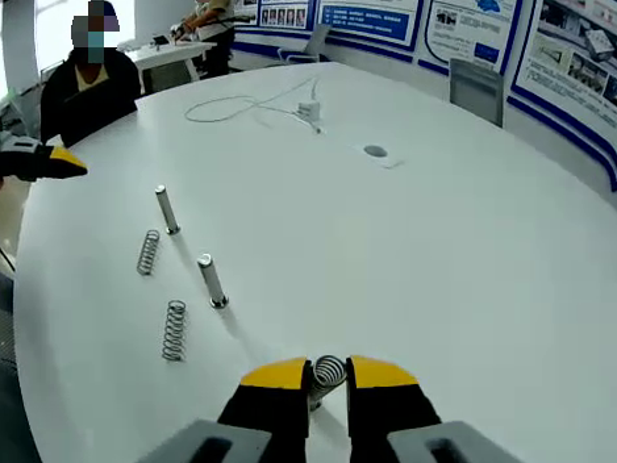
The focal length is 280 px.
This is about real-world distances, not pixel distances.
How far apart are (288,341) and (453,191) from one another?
32.9 cm

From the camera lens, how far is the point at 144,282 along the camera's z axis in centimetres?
23.8

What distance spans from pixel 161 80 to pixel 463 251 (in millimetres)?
3397

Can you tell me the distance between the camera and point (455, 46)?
1.499 metres

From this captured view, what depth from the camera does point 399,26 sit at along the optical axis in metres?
1.755

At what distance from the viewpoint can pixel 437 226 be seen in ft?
1.047

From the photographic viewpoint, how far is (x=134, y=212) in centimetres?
31.0

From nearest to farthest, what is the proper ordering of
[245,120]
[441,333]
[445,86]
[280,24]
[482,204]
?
[441,333] → [482,204] → [245,120] → [445,86] → [280,24]

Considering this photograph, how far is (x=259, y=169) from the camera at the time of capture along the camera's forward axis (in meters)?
0.387

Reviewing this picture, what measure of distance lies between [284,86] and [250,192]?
52.6cm

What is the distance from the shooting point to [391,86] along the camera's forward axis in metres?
0.849

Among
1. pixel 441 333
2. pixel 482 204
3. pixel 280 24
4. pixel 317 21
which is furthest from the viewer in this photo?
pixel 280 24

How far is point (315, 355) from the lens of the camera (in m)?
0.202

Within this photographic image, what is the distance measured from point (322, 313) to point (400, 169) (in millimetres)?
283

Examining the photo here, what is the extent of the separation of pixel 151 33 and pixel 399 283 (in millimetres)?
5073

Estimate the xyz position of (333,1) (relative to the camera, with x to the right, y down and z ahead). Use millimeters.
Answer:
(196, -2289, 2054)

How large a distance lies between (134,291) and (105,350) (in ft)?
0.223

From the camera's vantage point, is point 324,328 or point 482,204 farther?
point 482,204

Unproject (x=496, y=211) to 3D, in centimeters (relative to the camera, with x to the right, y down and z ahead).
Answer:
(28.9, -3.1, 35.6)

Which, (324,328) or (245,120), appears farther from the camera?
(245,120)

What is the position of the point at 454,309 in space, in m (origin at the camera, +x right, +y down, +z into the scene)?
(0.140, 0.077, 0.234)

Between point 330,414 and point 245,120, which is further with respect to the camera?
point 245,120

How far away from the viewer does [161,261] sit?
0.849 feet
